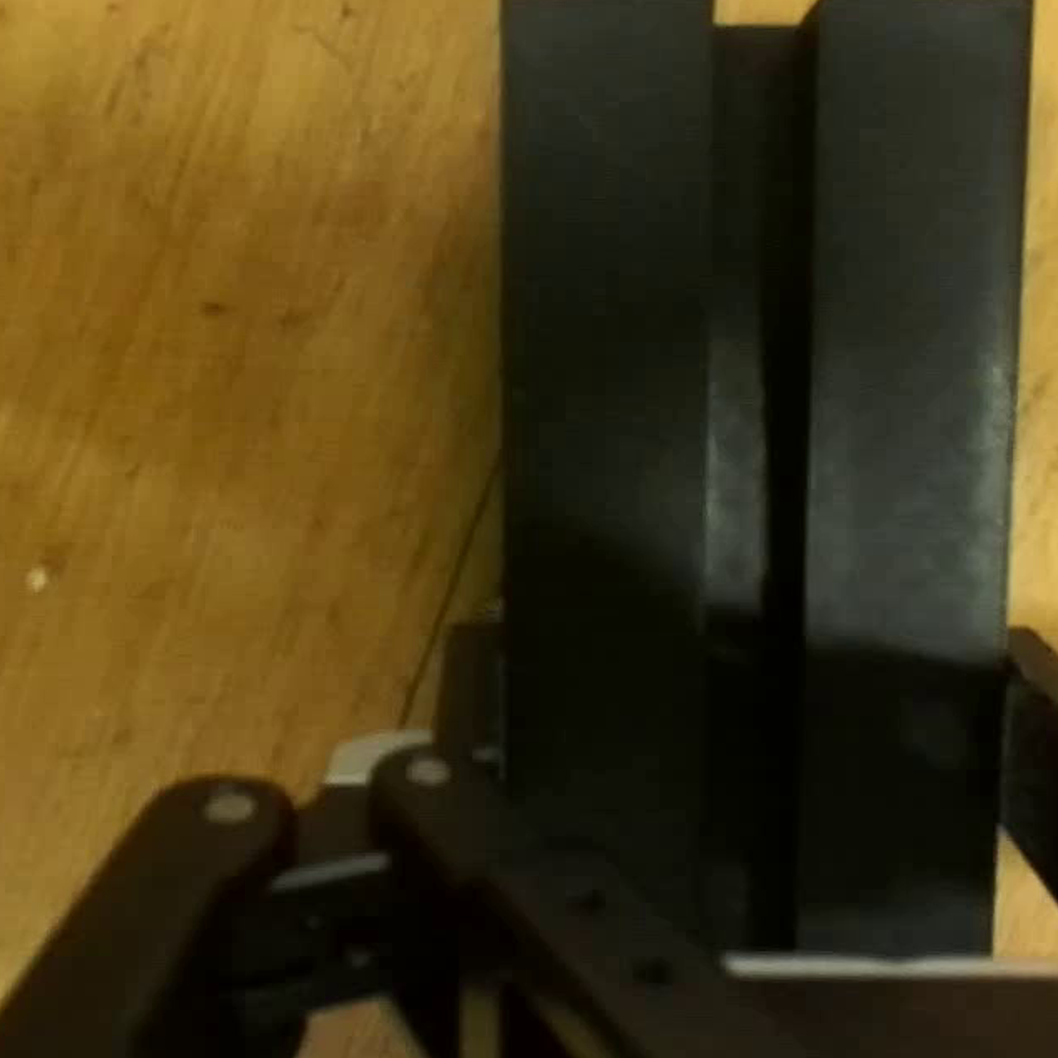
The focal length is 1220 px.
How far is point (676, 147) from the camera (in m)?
0.14
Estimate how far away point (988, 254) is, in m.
0.15
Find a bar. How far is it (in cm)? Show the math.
Position in the image: (865, 413)
Edges: (809, 437), (1014, 440)
Span in pixels = √((1014 − 809)² + (440 − 437)²) = 205 px
Real span ≈ 2.5 cm
Depth = focal length × real span ÷ span in pixels = 1220 × 2.5 ÷ 205 = 14.9 cm
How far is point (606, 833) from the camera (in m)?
0.16
